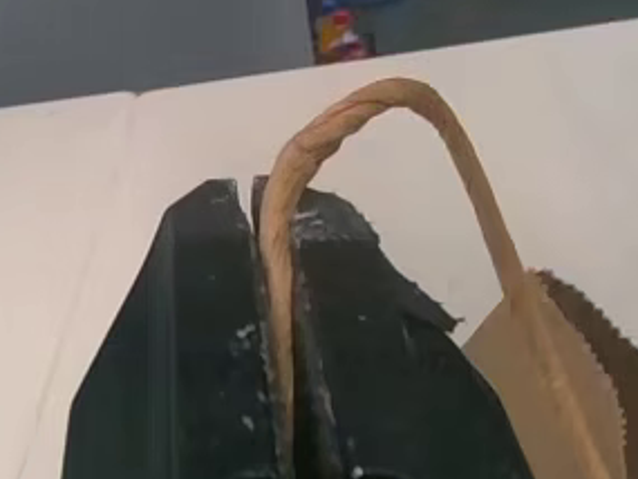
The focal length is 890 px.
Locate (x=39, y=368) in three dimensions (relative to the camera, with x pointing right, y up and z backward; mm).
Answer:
(-134, -62, -419)

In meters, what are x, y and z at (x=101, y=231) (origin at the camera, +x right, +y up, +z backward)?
(-0.126, 0.004, -0.506)

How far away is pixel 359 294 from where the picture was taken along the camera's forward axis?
72 millimetres

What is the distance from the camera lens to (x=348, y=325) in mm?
69

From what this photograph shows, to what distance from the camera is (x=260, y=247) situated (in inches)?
3.02

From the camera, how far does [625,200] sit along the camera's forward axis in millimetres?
462

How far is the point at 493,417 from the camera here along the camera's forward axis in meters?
0.066

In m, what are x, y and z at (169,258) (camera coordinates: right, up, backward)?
(-0.012, -0.002, -0.073)

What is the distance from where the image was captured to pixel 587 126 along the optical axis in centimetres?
52.0

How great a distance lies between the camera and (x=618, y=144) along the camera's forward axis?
50.3 cm

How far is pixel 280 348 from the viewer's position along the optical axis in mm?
69

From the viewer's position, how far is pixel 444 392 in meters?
0.066
